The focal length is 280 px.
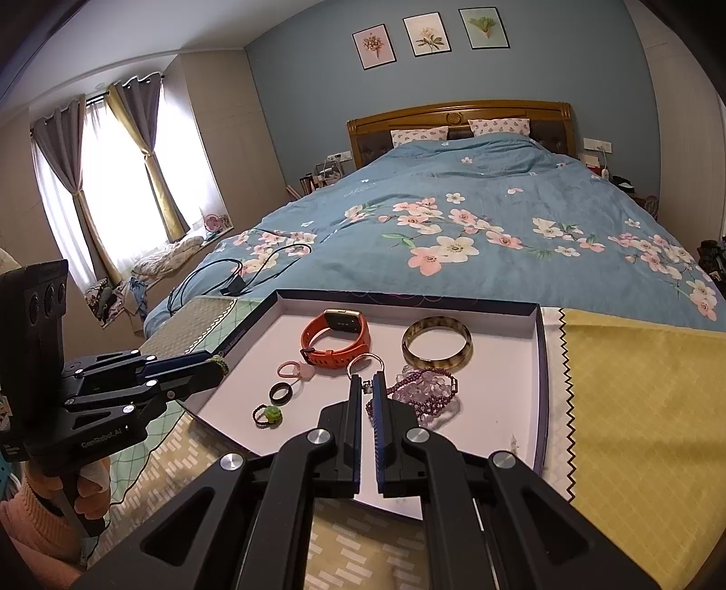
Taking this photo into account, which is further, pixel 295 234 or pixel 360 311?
pixel 295 234

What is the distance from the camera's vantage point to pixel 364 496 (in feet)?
0.50

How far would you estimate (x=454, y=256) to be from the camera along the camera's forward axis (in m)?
0.50

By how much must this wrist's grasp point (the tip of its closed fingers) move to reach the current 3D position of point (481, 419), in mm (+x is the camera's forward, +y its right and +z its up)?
(47, 82, -38)

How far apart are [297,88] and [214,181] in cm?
119.6

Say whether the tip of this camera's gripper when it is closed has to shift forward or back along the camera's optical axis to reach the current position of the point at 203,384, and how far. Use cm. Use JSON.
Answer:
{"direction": "forward", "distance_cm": 2.6}

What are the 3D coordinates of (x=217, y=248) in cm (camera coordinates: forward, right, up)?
(107.3, -64.2, 29.0)

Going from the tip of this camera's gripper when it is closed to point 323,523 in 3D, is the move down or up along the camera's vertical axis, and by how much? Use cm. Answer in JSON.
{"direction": "down", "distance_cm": 9.7}

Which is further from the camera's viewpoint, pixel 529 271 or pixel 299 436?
pixel 529 271

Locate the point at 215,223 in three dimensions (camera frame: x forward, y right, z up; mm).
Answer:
(2235, -1387, 842)

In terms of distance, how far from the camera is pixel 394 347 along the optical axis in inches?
10.11

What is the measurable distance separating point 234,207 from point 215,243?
39.6cm

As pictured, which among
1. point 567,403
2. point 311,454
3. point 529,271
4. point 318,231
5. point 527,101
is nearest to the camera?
point 311,454

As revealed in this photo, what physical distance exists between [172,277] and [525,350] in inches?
90.49

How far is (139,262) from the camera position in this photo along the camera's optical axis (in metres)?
1.75

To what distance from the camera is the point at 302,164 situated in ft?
8.27

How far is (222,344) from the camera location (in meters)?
0.28

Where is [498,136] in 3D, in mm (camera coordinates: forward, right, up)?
(1378, 861, 1144)

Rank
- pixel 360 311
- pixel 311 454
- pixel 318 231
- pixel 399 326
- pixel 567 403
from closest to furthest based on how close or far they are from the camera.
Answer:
1. pixel 311 454
2. pixel 567 403
3. pixel 399 326
4. pixel 360 311
5. pixel 318 231

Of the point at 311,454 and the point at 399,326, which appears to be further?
the point at 399,326

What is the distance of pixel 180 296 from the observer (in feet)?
2.76

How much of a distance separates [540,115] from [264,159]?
254.2 centimetres

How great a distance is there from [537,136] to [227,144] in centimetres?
257.9

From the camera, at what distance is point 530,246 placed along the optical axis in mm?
513

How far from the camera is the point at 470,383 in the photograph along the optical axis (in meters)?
0.20

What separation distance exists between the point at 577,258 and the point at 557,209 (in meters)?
0.36

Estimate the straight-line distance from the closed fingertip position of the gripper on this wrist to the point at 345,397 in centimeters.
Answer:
10.0
